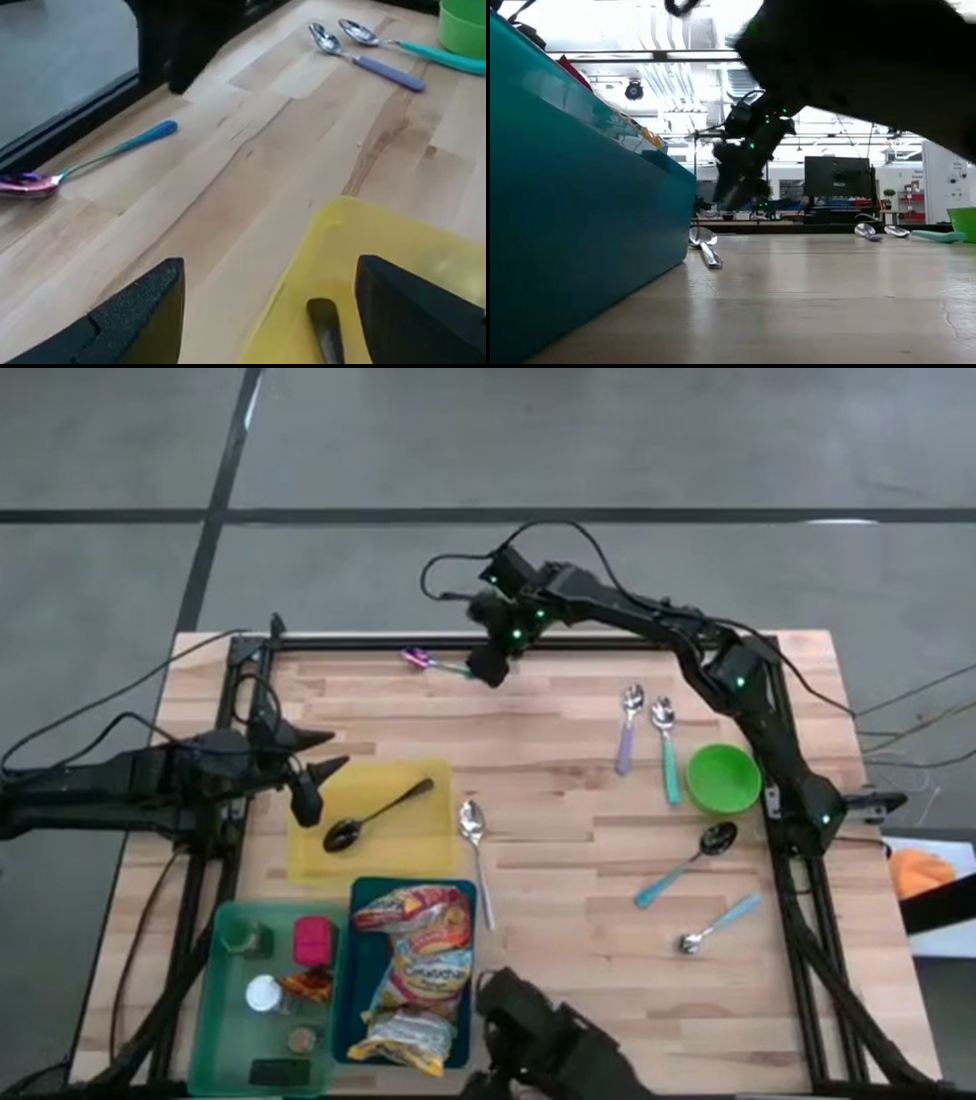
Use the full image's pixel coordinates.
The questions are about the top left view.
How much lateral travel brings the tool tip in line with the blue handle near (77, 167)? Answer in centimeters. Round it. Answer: 14 cm left, more or less.
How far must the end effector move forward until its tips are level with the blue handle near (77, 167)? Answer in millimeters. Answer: Looks like 276 mm.
